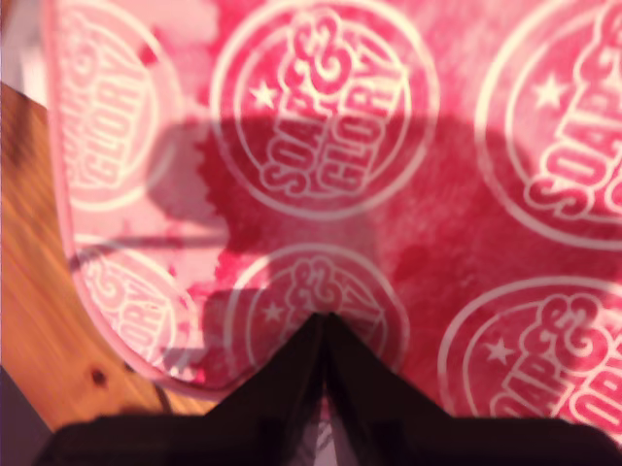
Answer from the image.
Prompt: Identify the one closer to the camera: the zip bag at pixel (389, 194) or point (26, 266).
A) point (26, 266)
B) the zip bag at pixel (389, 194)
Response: B) the zip bag at pixel (389, 194)

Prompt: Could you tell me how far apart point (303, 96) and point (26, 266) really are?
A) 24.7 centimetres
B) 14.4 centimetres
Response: B) 14.4 centimetres

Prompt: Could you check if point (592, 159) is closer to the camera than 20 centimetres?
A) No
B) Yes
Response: B) Yes

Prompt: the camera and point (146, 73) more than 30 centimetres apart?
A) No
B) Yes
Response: A) No

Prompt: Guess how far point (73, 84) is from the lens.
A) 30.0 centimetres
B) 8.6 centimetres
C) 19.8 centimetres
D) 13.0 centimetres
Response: D) 13.0 centimetres

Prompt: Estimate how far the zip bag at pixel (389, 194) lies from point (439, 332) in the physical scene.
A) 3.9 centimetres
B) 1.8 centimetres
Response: A) 3.9 centimetres

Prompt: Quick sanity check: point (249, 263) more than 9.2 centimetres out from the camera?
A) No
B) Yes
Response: B) Yes

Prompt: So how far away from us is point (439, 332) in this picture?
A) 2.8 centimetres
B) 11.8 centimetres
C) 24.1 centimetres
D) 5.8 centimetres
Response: B) 11.8 centimetres

